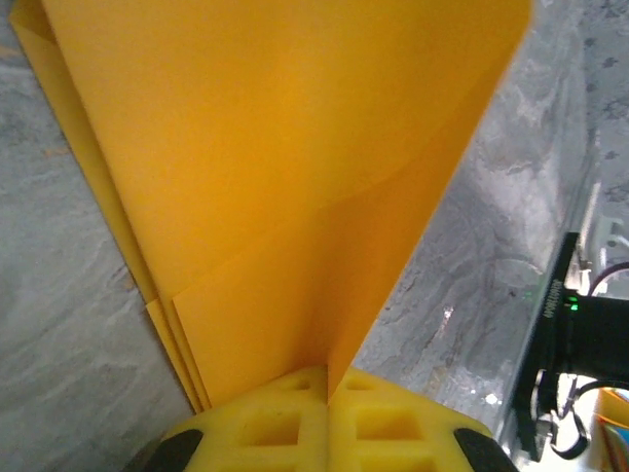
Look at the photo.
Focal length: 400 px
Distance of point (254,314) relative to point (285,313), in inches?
0.3 inches.

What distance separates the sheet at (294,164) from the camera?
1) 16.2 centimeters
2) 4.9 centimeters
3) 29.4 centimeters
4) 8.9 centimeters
4

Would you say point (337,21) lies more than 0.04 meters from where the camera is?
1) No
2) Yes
2

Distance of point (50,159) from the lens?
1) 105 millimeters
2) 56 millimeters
2

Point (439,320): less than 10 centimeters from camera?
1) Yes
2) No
2

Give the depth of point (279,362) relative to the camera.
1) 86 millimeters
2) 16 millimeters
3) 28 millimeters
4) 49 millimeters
1

